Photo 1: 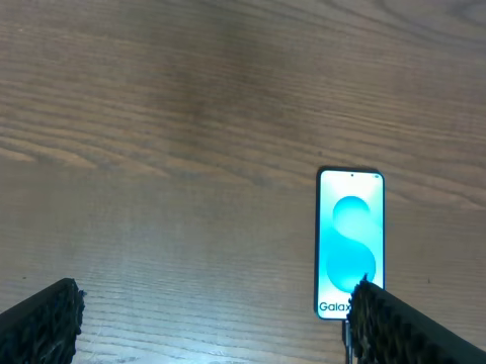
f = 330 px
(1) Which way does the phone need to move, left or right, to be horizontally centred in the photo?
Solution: Left
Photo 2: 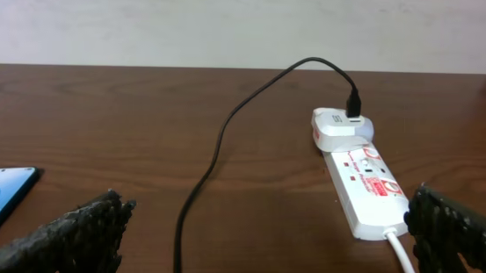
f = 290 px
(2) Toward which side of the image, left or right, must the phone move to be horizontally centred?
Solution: Right
